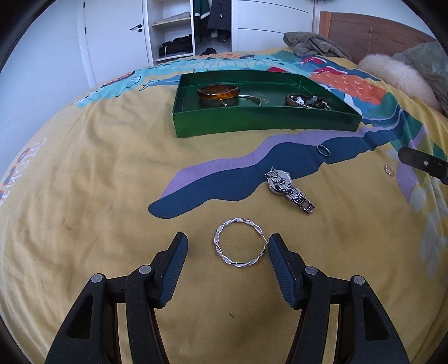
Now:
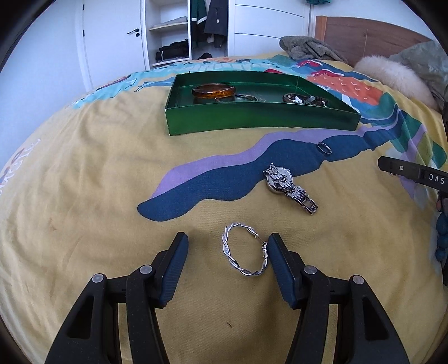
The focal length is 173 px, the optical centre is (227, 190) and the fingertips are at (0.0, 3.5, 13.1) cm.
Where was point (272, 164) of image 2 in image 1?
[273, 167]
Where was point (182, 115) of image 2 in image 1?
[188, 119]
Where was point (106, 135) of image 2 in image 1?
[114, 137]
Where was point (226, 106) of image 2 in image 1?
[231, 110]
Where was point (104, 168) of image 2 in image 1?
[115, 169]
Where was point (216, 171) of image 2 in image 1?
[221, 173]
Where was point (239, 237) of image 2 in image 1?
[241, 236]
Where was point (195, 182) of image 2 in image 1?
[201, 184]
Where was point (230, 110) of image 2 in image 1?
[234, 114]
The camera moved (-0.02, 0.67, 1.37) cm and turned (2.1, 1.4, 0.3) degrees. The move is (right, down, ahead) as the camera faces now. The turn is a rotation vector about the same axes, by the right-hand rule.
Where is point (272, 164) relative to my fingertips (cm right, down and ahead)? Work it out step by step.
Same point in image 1: (273, 167)
Lens distortion: small
Corrected for the turn = (273, 167) rotated by (-2.1, -1.4, -0.3) degrees = (268, 173)
Parallax in y = 173 - 164 = 9 px, too small to triangulate
Depth by eye ≈ 14.8 cm
Right of the camera ≈ 4.0 cm
Down from the camera ≈ -2.3 cm
From the fingertips = (right, down, depth) - fingertips = (4.0, -2.3, 14.8) - (0.0, 3.5, 13.1) = (4.0, -5.8, 1.7) cm
If I closed now, would that point be between the fingertips? no
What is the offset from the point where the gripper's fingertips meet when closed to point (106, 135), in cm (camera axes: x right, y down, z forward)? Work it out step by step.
Same point in image 1: (114, 137)
Lens distortion: too large to triangulate
Depth by eye ≈ 19.9 cm
Right of the camera ≈ -18.0 cm
Down from the camera ≈ -8.1 cm
From the fingertips = (right, down, depth) - fingertips = (-18.0, -8.1, 19.9) - (0.0, 3.5, 13.1) = (-18.0, -11.6, 6.8) cm
If I closed now, would that point be between the fingertips? no
